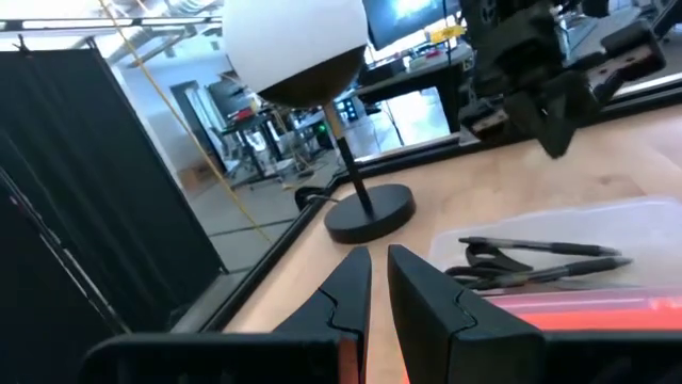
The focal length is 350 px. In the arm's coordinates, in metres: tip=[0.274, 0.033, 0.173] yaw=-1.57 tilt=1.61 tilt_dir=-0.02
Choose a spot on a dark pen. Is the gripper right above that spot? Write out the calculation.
Dark pen: at (565, 249)
Where the gripper would land: below the picture
Offset right in the picture: about 0.160 m
Offset up in the picture: about 0.202 m
Picture right, in the arm's axes = (cos(yaw), sin(yaw)) = (cos(-1.57), sin(-1.57)) = (0.001, -1.000)
Picture up, in the arm's axes = (-sin(yaw), cos(yaw)) = (1.000, 0.001)
Move = offset right * picture right + offset up * picture up = 0.160 * (0.001, -1.000) + 0.202 * (1.000, 0.001) = (0.202, -0.160) m
Target = tip + move = (0.274, 0.033) + (0.202, -0.160) = (0.476, -0.127) m
Distance to move = sqrt(0.202^2 + (-0.160)^2) = 0.258 m
Lined up (within 0.02 m)? 0.258 >= 0.02, so no
